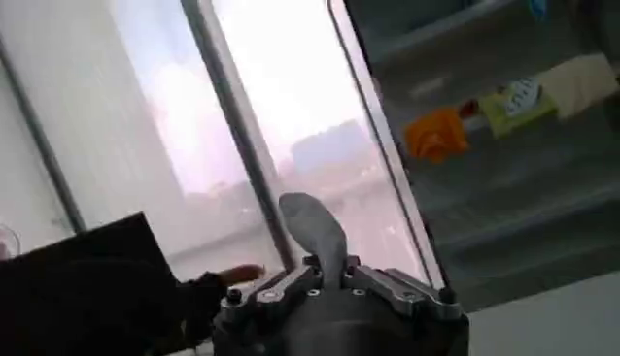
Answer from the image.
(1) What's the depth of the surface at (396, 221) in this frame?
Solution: 165.3 centimeters, roughly.
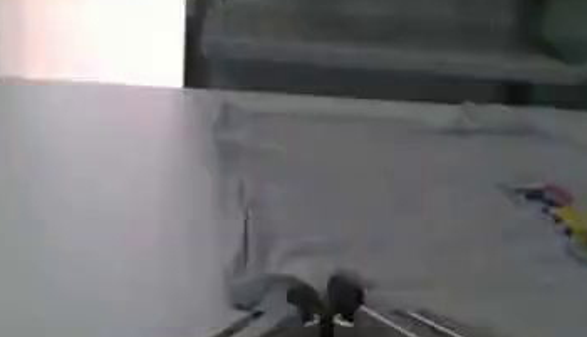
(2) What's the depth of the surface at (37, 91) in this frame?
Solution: 60.7 centimeters, roughly.
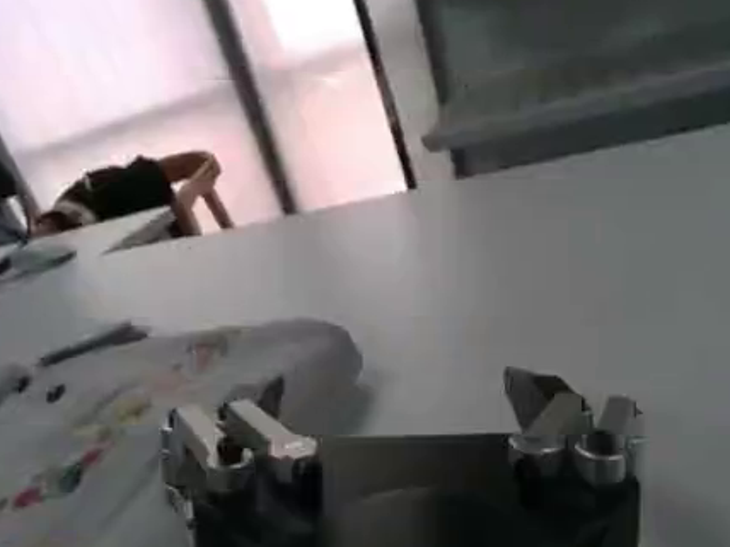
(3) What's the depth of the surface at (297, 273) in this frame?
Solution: 52.4 centimeters, roughly.
